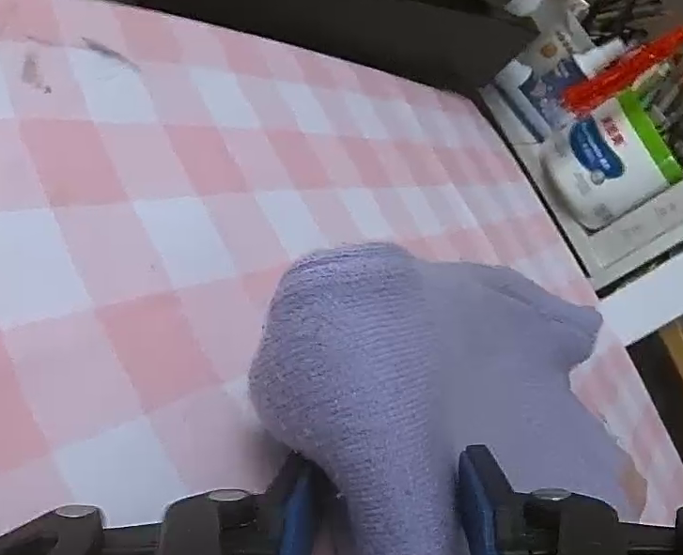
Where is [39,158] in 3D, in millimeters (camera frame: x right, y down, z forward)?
(-74, -29, 159)

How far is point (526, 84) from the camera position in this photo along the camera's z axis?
60.0 cm

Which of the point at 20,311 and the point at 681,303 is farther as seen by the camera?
the point at 681,303

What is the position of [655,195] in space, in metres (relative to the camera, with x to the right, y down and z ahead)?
(0.257, -0.069, 0.535)

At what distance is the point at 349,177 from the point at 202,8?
0.099 m

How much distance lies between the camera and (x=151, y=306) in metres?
0.164

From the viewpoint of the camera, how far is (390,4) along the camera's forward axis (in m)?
0.354

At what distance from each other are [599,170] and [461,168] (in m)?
0.192

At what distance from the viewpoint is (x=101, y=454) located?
132mm

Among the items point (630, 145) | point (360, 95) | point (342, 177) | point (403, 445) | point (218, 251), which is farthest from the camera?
point (630, 145)

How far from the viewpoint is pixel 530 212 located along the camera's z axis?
1.531ft

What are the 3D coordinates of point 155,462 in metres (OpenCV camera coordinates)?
(-0.040, 0.039, 0.141)

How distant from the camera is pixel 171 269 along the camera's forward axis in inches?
6.90

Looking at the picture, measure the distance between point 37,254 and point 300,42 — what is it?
0.224m

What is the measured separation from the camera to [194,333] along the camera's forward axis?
171mm

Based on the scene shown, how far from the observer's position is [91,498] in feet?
0.411

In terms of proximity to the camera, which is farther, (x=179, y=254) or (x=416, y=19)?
(x=416, y=19)

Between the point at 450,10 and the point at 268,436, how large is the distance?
310 mm

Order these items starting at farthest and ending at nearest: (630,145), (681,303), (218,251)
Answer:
(630,145) > (681,303) > (218,251)

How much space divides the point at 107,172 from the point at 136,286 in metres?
0.034

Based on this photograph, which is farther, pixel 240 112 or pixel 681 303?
pixel 681 303

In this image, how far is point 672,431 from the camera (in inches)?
21.02

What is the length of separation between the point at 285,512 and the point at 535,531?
39 millimetres
